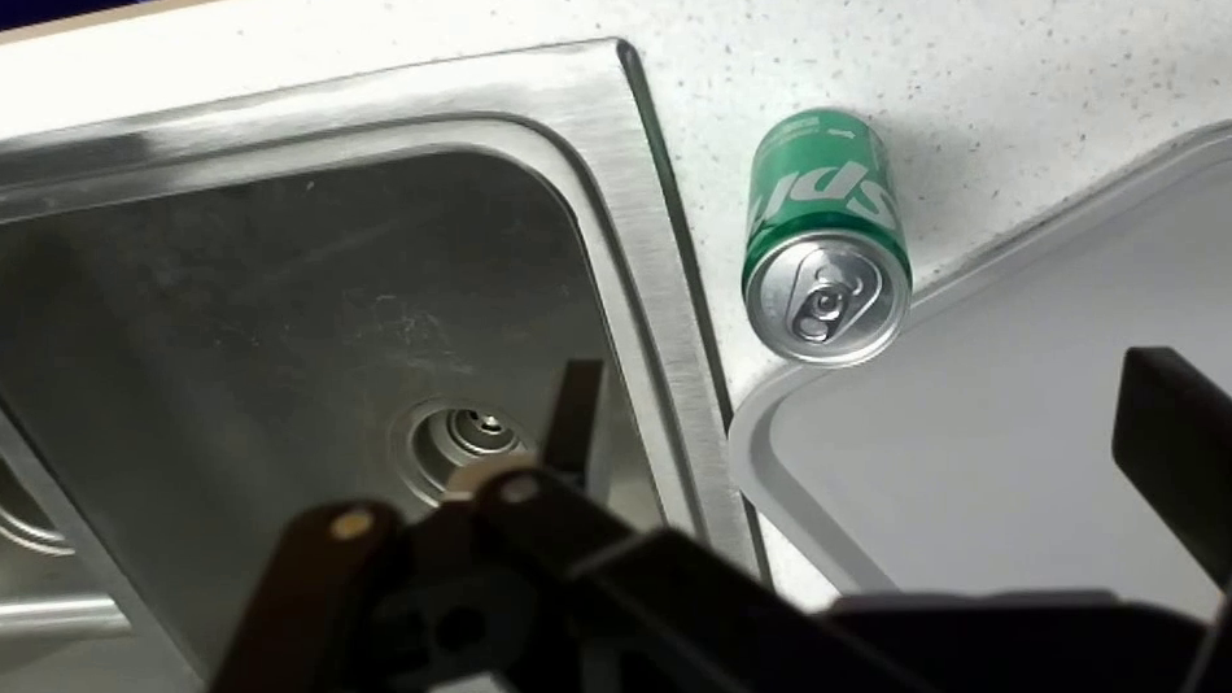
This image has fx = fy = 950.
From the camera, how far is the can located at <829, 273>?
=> 12.1 in
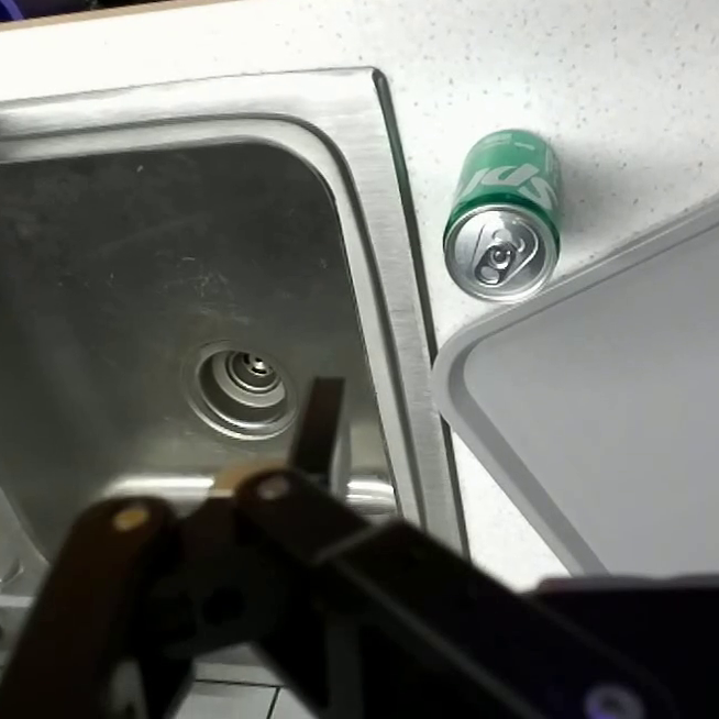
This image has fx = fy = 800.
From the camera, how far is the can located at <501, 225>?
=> 14.9 in
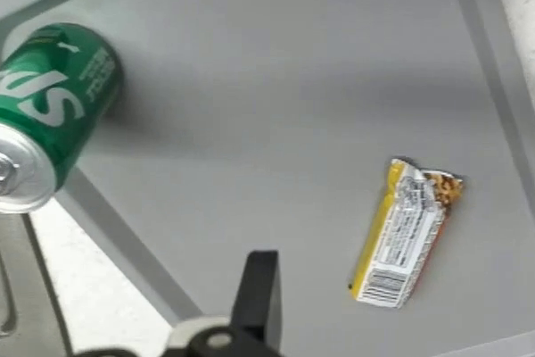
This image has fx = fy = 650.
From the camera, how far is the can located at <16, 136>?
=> 11.6 in
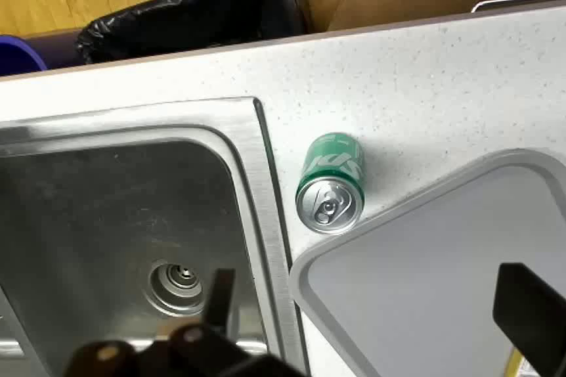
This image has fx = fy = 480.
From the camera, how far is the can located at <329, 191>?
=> 15.2 in
